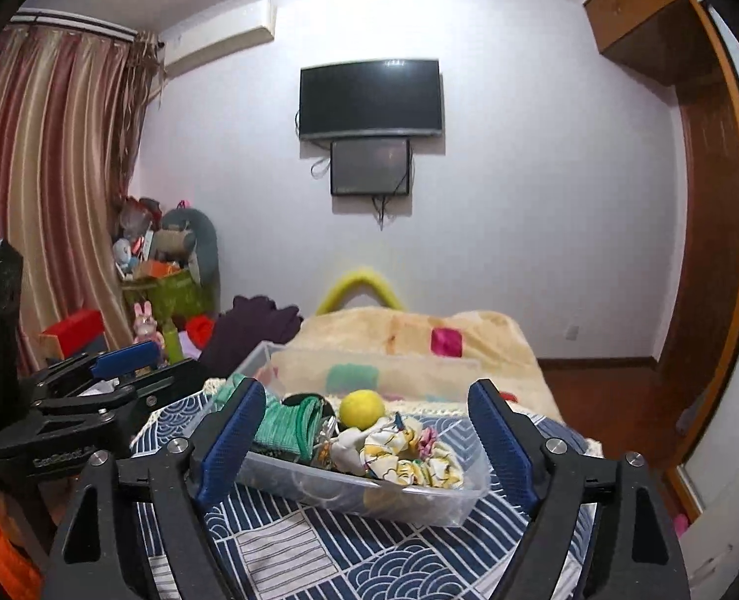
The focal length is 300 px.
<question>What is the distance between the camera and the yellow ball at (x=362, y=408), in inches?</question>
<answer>11.2 in</answer>
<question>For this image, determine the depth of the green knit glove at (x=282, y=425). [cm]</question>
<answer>23.3 cm</answer>
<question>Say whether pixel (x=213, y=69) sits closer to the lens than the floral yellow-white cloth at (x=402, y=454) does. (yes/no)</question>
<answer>No</answer>
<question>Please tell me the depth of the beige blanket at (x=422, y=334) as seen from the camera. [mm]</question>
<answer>804 mm</answer>
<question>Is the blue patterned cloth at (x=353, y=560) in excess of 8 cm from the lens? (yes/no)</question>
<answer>Yes</answer>
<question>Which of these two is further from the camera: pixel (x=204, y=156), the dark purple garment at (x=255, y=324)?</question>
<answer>Pixel (x=204, y=156)</answer>
